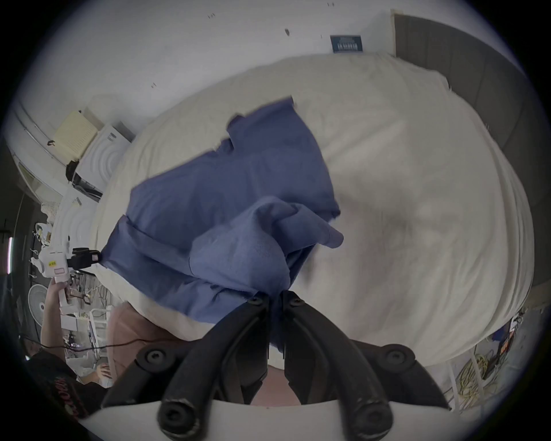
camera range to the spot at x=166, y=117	713 mm
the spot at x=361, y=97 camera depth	283 mm
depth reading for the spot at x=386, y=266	168 mm
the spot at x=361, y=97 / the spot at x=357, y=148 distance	193 mm
